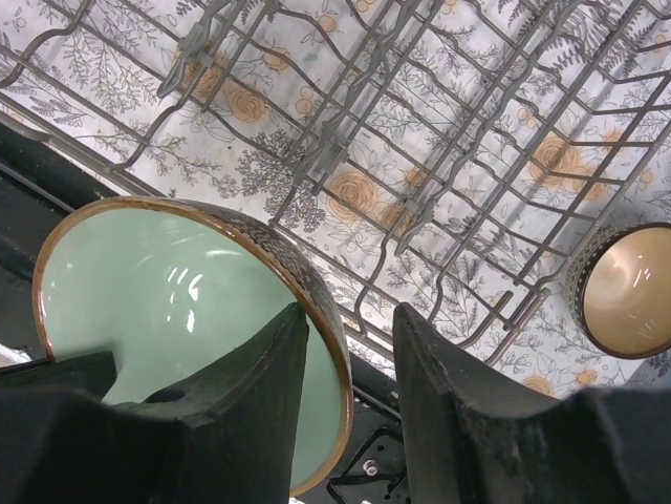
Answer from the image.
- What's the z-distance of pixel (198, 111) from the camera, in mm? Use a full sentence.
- The camera is separated from pixel (198, 111) by 342mm.
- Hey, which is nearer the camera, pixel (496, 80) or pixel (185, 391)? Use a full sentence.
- The nearer to the camera, of pixel (496, 80) and pixel (185, 391), is pixel (185, 391).
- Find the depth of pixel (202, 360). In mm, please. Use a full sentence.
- The camera sees pixel (202, 360) at a depth of 197mm.
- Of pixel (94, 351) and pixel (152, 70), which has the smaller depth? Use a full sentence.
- Between pixel (94, 351) and pixel (152, 70), the one that comes first in depth is pixel (94, 351).
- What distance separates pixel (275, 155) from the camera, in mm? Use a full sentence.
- Judging by eye, pixel (275, 155) is 354mm from the camera.
